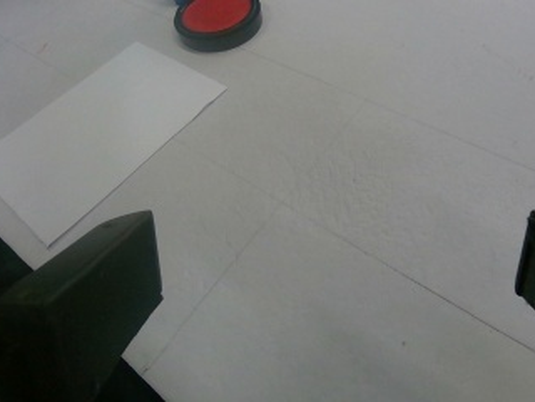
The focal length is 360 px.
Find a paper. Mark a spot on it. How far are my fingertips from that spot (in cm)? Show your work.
Where the fingertips would meet: at (332, 221), depth ≈ 11.2 cm
Paper: at (96, 133), depth ≈ 24.6 cm
Ahead = object depth - fingertip depth = 24.6 - 11.2 = 13.4 cm
Right of the fingertips ≈ -15.0 cm
Down from the fingertips ≈ -5.2 cm
Straight-line distance = √(ahead² + right² + down²) = √(13.4² + (-15.0)² + (-5.2)²) = 20.8 cm
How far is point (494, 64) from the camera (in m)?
0.24
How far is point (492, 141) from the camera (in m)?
0.21
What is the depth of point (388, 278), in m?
0.18
